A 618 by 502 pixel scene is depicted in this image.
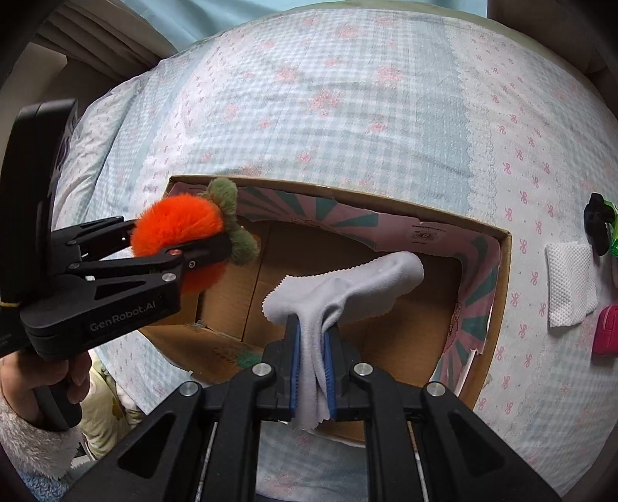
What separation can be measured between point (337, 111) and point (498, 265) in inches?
10.59

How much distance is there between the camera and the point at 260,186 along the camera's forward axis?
7.21 inches

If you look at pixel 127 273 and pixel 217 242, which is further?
pixel 217 242

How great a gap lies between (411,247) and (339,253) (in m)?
0.076

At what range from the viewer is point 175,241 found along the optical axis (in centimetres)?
12.5

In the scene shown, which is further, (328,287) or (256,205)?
(256,205)

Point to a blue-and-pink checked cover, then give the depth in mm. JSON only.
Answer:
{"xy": [347, 96], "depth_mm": 268}

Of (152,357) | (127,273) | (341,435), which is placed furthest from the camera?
(152,357)

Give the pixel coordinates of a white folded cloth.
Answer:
(570, 285)

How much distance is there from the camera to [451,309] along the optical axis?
20.6cm

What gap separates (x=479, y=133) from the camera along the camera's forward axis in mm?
208

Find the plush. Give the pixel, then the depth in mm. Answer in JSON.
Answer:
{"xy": [178, 228], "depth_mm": 125}

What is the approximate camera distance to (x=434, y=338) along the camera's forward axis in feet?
0.684

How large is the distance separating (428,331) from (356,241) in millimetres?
120

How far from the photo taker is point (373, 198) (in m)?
0.150

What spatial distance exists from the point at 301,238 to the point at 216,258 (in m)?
0.130

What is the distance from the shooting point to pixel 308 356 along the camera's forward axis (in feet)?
0.350

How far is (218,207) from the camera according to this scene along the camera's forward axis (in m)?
0.147

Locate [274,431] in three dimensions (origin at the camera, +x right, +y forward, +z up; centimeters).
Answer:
(-4.5, 24.6, -21.3)

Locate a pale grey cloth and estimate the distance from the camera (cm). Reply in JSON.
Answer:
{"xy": [347, 285], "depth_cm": 12.4}

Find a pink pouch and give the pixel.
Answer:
(606,328)

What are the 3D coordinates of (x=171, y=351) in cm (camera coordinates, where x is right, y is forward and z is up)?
(-13.3, 18.9, -8.4)
